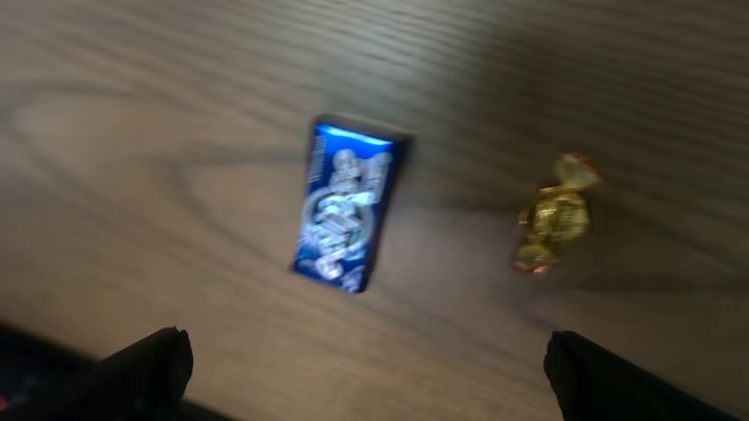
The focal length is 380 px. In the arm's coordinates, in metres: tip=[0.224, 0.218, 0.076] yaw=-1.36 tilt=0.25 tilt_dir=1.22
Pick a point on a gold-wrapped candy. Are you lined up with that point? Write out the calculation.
Gold-wrapped candy: at (551, 222)
Spot straight below the gripper: (416, 213)
Gap right in the picture ≈ 0.057 m
Gap up in the picture ≈ 0.006 m, after correcting for the viewing angle (in raw pixels, the point is below the landing spot)
Picture right, in the arm's axes = (cos(yaw), sin(yaw)) = (cos(-1.36), sin(-1.36)) = (0.209, -0.978)
Picture up, in the arm's axes = (-sin(yaw), cos(yaw)) = (0.978, 0.209)
Move = gap right · picture right + gap up · picture up = 0.057 · (0.209, -0.978) + 0.006 · (0.978, 0.209) = (0.018, -0.054) m
Goal = tip + move = (0.224, 0.218) + (0.018, -0.054) = (0.242, 0.164) m
Distance to move = √(0.018² + (-0.054)²) = 0.057 m
Lined up (within 0.02 m)? 0.057 ≥ 0.02, so no
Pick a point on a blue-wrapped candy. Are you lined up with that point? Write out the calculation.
Blue-wrapped candy: at (345, 216)
Spot straight below the gripper: (416, 213)
Gap right in the picture ≈ -0.030 m
Gap up in the picture ≈ 0.000 m
Picture right, in the arm's axes = (cos(yaw), sin(yaw)) = (cos(-1.36), sin(-1.36)) = (0.209, -0.978)
Picture up, in the arm's axes = (-sin(yaw), cos(yaw)) = (0.978, 0.209)
Move = gap right · picture right + gap up · picture up = -0.030 · (0.209, -0.978) + 0.000 · (0.978, 0.209) = (-0.006, 0.029) m
Goal = tip + move = (0.224, 0.218) + (-0.006, 0.029) = (0.218, 0.247) m
Distance to move = √((-0.006)² + 0.029²) = 0.030 m
Lined up (within 0.02 m)? 0.030 ≥ 0.02, so no
